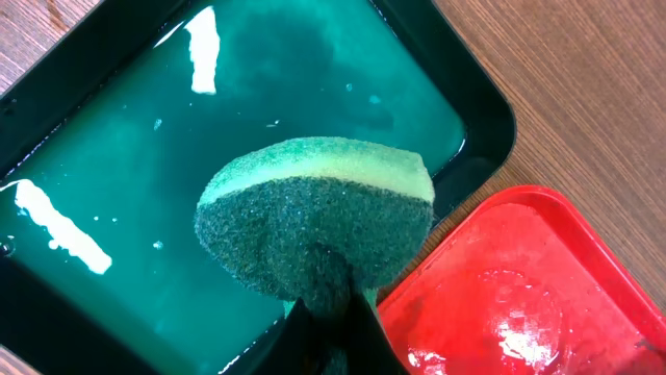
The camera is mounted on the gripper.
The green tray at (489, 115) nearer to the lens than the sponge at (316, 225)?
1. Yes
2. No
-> 2
